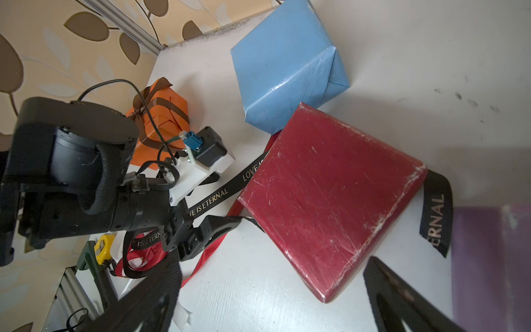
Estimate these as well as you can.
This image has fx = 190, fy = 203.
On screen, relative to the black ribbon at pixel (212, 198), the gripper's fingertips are lower.
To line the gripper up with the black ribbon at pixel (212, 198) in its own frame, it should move 108 mm to the left and 120 mm down.
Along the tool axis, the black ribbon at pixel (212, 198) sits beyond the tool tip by 216 mm.
